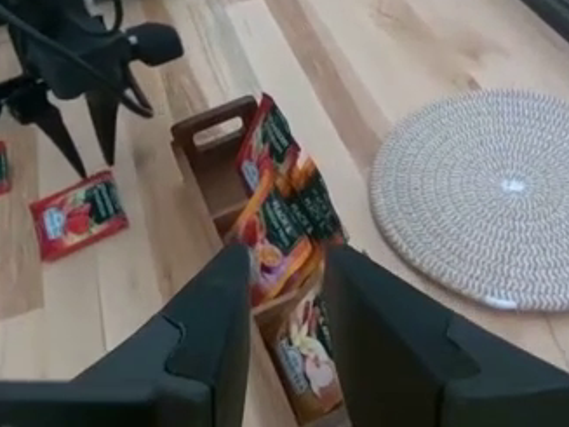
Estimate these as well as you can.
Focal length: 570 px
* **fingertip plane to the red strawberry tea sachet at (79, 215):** 0.33 m
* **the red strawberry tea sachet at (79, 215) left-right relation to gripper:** Left
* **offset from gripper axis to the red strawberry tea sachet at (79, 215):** Left by 0.14 m / down by 0.15 m
